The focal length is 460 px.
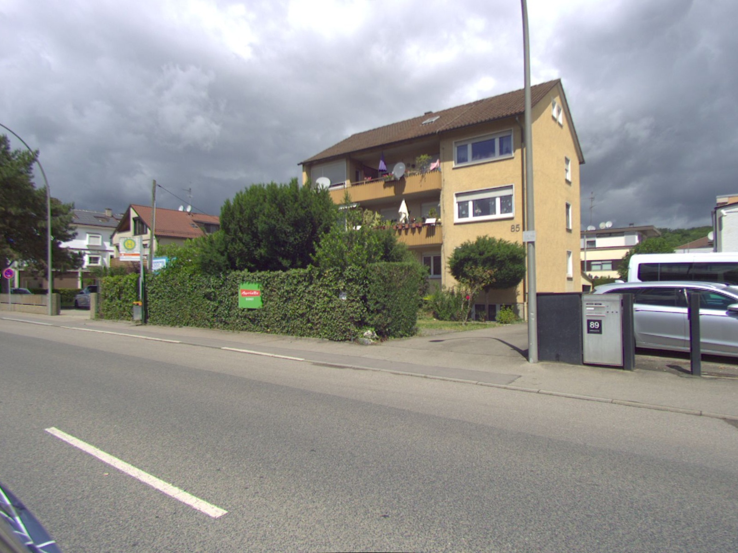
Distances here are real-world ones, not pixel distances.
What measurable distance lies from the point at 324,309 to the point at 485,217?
12624 millimetres

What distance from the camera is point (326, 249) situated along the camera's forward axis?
41.0 ft

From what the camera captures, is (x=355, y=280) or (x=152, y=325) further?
(x=152, y=325)

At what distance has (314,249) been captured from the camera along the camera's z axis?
47.6 ft

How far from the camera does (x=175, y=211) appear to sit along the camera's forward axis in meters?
53.7

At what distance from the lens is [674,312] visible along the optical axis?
346 inches

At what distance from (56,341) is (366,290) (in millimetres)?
8706

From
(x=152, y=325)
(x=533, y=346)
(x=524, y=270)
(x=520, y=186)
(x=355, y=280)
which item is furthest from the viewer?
(x=520, y=186)

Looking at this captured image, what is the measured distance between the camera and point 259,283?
14176 millimetres

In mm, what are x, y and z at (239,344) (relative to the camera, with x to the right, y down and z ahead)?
(-3352, 1727, 11964)

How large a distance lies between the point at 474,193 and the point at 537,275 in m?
4.91

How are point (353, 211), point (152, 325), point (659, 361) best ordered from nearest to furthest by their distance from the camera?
point (659, 361) → point (353, 211) → point (152, 325)

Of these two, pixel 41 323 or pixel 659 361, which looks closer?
pixel 659 361

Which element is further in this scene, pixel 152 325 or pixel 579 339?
pixel 152 325

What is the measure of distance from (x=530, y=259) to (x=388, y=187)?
28.3ft

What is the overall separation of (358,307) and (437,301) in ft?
32.4

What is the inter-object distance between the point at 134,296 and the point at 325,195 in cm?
988

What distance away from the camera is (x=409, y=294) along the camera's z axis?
12932 millimetres

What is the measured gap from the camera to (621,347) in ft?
26.3

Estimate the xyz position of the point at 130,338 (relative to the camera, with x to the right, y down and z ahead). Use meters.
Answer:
(-7.35, 1.85, 14.25)

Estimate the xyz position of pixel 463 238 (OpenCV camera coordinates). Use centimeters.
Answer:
(470, -184, 2291)

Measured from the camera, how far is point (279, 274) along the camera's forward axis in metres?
13.5

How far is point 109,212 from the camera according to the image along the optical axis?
69327 mm
